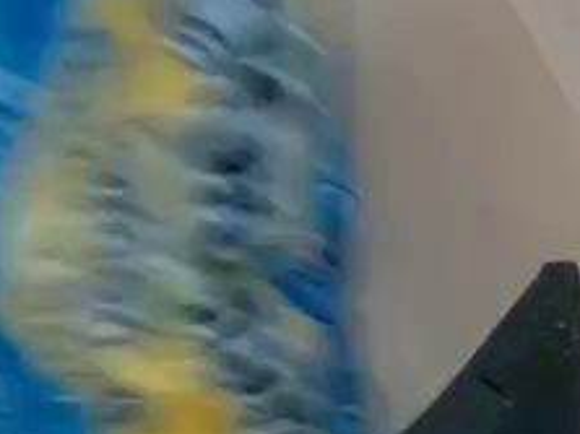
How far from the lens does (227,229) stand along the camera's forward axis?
0.154 meters

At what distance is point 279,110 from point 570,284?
0.077m

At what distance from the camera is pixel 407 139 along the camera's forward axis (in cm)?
18.2

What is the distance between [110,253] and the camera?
0.157m

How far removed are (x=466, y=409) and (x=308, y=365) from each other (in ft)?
0.283

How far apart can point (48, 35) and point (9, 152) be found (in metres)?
0.023

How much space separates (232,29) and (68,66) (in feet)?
0.100

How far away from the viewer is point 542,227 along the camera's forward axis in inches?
6.74

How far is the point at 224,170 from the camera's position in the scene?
156mm

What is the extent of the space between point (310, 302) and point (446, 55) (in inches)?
2.65

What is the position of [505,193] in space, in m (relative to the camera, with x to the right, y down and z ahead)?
(0.045, -0.005, 0.175)

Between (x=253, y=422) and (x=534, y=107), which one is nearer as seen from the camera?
(x=253, y=422)

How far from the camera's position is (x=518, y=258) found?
0.558 feet

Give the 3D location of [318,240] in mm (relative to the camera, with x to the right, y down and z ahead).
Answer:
(6, 4, 158)

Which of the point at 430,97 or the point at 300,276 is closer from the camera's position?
the point at 300,276

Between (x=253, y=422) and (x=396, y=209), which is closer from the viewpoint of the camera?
(x=253, y=422)

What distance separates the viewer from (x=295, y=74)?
0.520 ft

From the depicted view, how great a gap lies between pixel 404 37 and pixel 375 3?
1.1cm

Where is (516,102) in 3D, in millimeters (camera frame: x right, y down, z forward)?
(49, -25, 180)

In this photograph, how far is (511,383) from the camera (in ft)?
0.231

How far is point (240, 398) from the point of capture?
148mm
